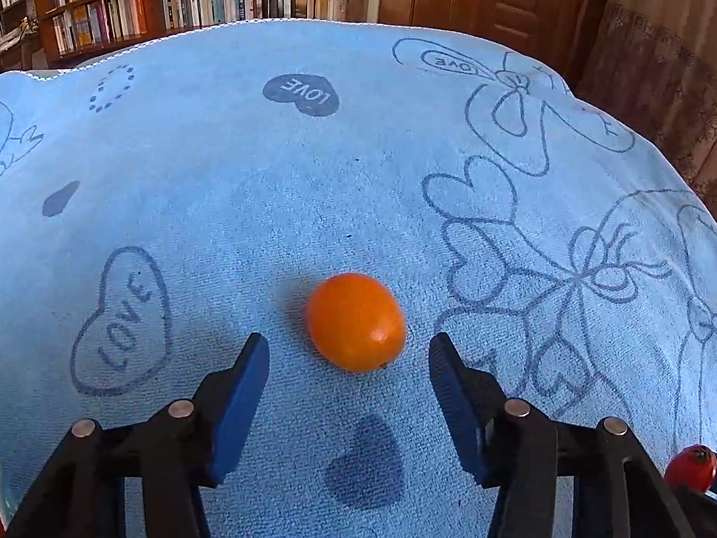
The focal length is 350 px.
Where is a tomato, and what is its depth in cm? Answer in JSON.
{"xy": [354, 320], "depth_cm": 12.6}
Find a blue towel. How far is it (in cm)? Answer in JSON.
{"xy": [98, 228], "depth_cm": 17.2}
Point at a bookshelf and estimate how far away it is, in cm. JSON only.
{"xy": [136, 9], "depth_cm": 100.1}
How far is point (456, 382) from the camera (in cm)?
8.8
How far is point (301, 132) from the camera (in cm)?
24.0
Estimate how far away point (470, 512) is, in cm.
10.4
